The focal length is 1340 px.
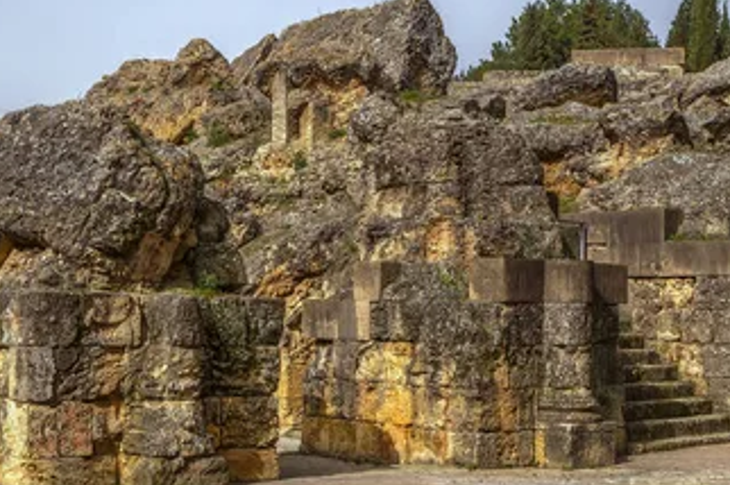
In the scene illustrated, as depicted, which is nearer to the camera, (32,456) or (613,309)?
(32,456)

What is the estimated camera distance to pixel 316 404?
43.7ft

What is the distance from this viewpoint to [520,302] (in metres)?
12.0

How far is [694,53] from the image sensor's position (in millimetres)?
53198

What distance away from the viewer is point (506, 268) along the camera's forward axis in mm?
11910

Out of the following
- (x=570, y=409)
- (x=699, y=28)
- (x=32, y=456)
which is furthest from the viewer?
(x=699, y=28)

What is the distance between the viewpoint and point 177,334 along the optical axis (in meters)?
9.90

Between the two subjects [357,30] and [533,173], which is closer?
[533,173]

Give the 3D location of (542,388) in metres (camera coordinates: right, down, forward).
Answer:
(1.61, 1.33, 12.18)

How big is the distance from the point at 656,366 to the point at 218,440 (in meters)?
6.74

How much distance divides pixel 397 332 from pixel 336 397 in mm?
1074

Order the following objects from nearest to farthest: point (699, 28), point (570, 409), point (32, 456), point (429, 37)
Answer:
point (32, 456)
point (570, 409)
point (429, 37)
point (699, 28)

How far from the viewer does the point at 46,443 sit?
31.4 ft

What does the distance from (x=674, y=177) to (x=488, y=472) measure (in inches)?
229

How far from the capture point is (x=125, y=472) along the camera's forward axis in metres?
9.88

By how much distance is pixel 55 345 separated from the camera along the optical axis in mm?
9521

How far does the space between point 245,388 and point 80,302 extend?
1528 millimetres

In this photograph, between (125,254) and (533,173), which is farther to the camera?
(533,173)

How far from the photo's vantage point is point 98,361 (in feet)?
32.0

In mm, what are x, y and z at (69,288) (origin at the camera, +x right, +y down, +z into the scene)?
(-2260, 355, 10168)

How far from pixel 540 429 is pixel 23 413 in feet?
15.8

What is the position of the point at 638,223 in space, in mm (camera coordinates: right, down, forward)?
(3218, -229, 15810)

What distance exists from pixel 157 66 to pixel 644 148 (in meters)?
23.2
